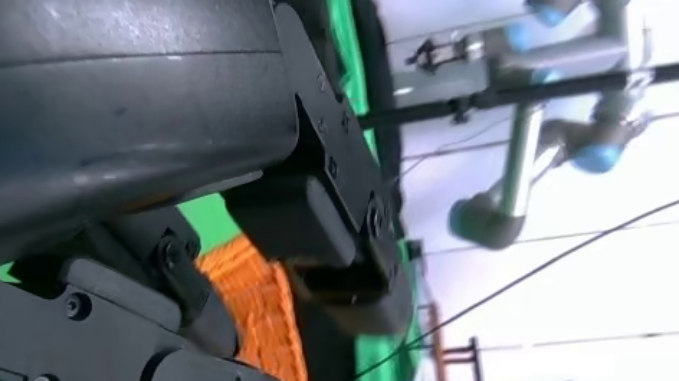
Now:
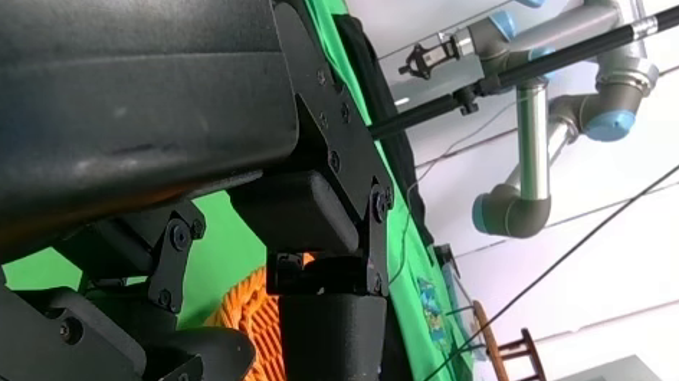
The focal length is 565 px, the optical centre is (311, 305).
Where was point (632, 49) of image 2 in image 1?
[632, 88]
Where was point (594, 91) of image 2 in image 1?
[588, 121]
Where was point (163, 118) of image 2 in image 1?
on the gripper
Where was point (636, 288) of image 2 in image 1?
[588, 317]
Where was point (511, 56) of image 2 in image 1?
[516, 72]
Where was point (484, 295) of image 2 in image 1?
[444, 296]
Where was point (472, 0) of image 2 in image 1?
[494, 2]
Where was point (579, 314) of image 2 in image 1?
[530, 331]
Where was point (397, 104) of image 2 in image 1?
[397, 94]
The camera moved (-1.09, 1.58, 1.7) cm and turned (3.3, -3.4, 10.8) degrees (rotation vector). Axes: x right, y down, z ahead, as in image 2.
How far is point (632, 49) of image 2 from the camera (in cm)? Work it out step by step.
Match in image 1: (632, 88)
Lens distortion: small
With the camera's turn undone = (632, 88) rotated by (-3.3, 3.4, -10.8) degrees = (625, 58)
Shift in y = 58 - 49 = 9 px, too small to triangulate
Depth by eye: about 147.6 cm
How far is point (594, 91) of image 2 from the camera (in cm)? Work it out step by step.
Match in image 1: (588, 121)
Lens distortion: small
With the camera's turn undone = (588, 121) rotated by (-3.3, 3.4, -10.8) degrees = (587, 100)
Shift in y = 100 - 91 = 9 px, too small to triangulate
Depth by eye: about 158.8 cm
